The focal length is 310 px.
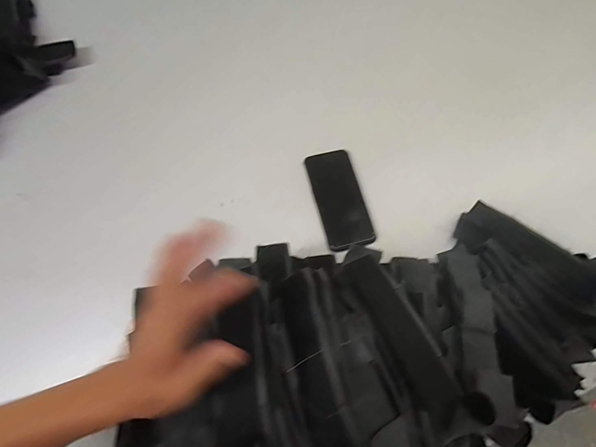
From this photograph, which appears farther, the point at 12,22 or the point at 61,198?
the point at 12,22

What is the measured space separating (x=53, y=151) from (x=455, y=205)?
2.436 ft

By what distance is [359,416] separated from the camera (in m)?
0.271

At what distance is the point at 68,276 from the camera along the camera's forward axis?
1.825 ft

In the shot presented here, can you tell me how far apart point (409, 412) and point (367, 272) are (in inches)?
5.78

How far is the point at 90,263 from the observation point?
57.2 centimetres

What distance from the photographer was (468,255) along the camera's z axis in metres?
0.440

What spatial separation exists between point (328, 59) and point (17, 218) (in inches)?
43.16

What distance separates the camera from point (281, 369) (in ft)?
0.929

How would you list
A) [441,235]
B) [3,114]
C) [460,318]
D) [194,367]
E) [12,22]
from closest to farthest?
[194,367], [460,318], [441,235], [3,114], [12,22]

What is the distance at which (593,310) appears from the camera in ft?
1.380

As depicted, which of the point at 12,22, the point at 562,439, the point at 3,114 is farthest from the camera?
the point at 562,439

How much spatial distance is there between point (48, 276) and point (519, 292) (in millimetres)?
746

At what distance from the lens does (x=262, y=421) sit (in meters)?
0.277

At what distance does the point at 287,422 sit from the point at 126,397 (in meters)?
0.136

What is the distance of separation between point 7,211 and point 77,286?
0.171 meters

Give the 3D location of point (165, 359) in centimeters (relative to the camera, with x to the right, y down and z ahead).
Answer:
(-9.4, 9.6, 22.1)

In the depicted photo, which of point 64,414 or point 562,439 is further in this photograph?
point 562,439

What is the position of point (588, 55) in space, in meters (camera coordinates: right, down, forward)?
(0.533, -0.309, 0.575)

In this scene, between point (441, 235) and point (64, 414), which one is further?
point (441, 235)

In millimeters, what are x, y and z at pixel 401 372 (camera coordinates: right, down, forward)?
(100, 143, 301)

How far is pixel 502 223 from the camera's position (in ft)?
1.498

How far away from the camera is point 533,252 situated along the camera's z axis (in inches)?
17.29
